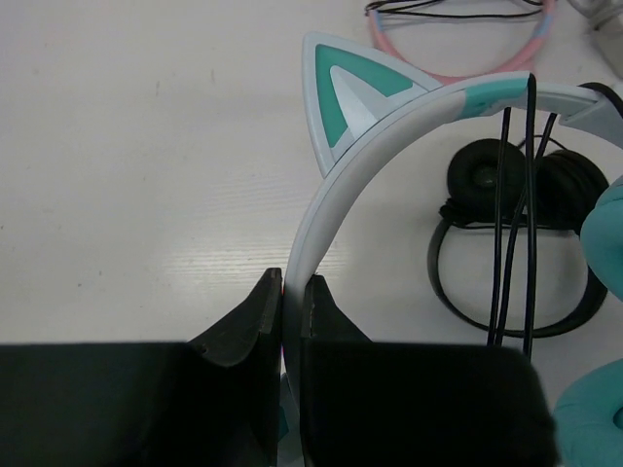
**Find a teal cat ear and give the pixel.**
(346, 92)

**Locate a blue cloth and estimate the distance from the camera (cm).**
Can't see any blue cloth

